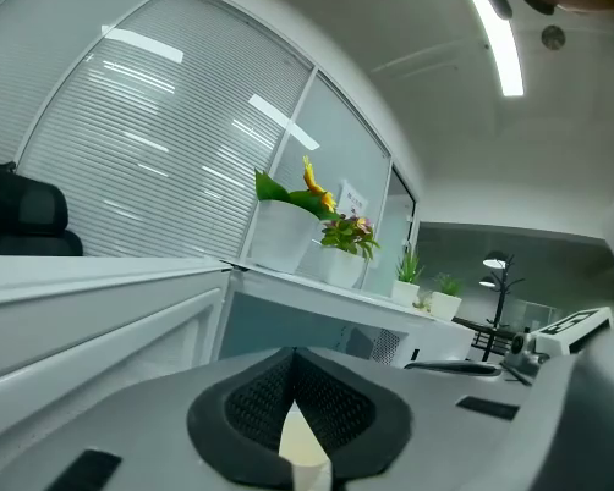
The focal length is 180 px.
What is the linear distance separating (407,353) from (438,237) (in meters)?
2.549

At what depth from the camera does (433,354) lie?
0.825ft

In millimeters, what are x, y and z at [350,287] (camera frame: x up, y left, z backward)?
(-82, -86, -354)

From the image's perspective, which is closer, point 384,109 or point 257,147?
point 257,147

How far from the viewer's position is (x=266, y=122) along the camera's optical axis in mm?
873

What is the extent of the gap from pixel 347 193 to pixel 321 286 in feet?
3.757

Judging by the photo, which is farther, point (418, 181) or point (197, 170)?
point (418, 181)

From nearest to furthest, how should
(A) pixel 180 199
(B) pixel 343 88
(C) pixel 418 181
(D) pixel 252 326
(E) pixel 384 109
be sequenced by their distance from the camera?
(D) pixel 252 326
(A) pixel 180 199
(B) pixel 343 88
(E) pixel 384 109
(C) pixel 418 181

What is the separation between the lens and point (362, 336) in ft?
1.254

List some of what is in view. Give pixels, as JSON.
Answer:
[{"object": "cup", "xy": [302, 446]}]

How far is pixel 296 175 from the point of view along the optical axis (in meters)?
1.011

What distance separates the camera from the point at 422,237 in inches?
93.47

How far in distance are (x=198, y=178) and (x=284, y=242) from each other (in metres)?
0.688

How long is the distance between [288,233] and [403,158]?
225.1 cm

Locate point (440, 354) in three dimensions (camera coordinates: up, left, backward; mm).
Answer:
(-179, -229, -246)

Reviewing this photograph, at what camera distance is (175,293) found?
0.092 m

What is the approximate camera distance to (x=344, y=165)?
1.271 metres

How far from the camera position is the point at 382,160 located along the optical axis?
162.6 centimetres
